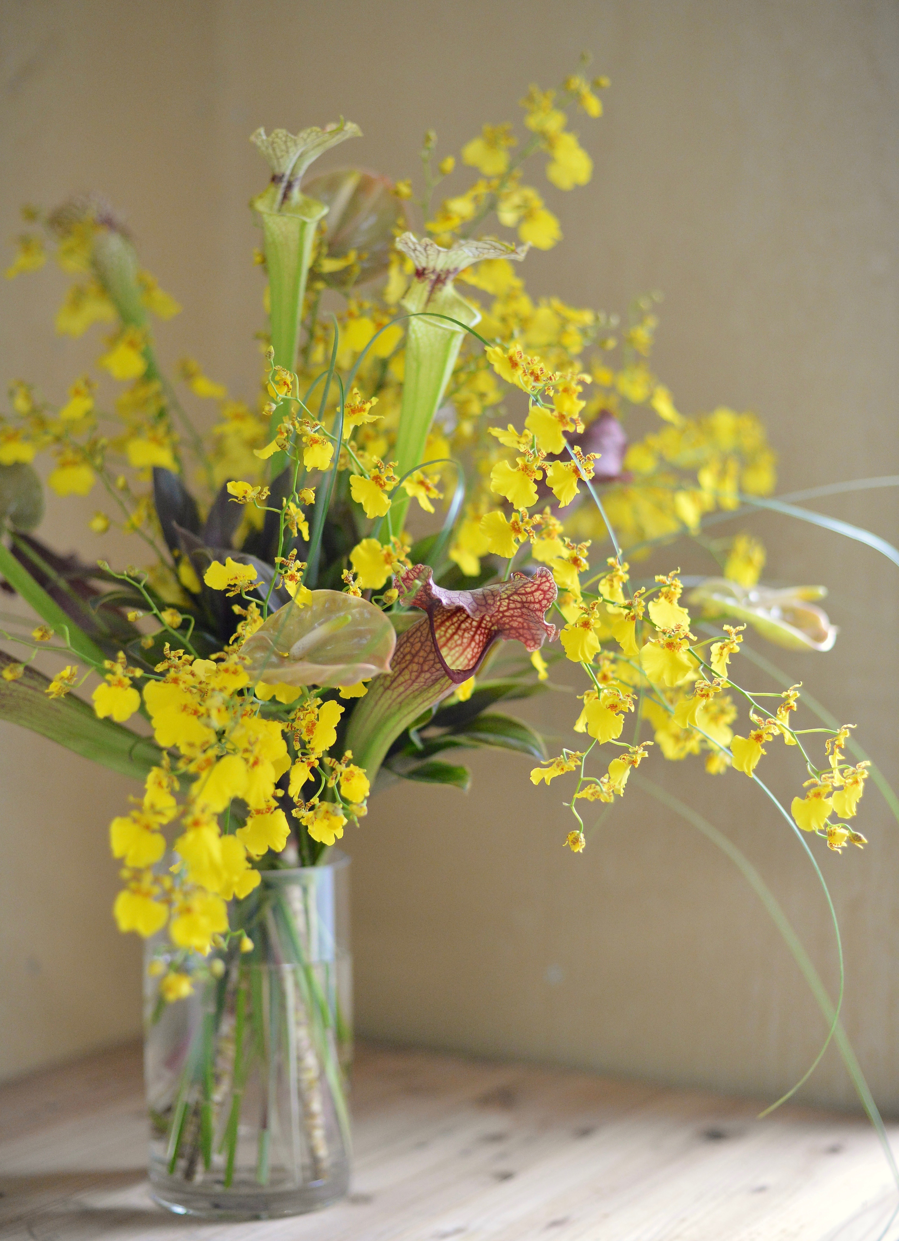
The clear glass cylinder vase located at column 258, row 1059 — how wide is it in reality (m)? 0.11 metres
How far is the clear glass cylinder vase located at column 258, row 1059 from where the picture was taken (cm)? 91 centimetres
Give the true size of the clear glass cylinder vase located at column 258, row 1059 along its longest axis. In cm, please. 20 centimetres
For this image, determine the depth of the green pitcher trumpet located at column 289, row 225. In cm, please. 87 centimetres
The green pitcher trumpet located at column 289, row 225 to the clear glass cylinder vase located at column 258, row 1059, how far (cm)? 45 centimetres
